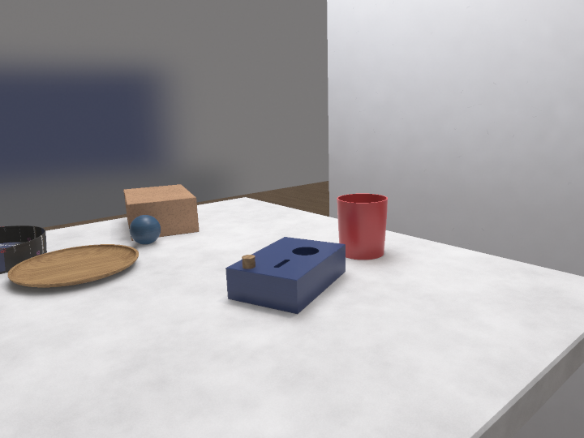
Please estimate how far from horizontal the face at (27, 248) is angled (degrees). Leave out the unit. 85
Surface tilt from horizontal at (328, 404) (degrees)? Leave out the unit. 0
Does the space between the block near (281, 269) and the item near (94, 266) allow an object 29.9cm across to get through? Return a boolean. False
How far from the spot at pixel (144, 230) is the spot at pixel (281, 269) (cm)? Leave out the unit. 27.3
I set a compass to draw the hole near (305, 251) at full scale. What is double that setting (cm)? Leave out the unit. 2.9
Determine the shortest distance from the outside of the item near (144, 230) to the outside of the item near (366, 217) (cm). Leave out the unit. 25.8
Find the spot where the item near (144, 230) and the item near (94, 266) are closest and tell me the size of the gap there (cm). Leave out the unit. 2.5
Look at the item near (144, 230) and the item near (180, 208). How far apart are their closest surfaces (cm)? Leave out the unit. 0.6
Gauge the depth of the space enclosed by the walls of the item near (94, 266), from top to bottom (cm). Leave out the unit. 0.9
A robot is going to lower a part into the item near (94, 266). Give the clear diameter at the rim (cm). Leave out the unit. 13.4
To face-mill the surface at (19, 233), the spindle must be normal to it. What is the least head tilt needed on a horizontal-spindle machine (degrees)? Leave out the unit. 5
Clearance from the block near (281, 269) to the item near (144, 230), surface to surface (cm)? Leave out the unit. 20.4
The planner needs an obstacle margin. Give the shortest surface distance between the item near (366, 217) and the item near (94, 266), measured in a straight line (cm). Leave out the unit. 25.1
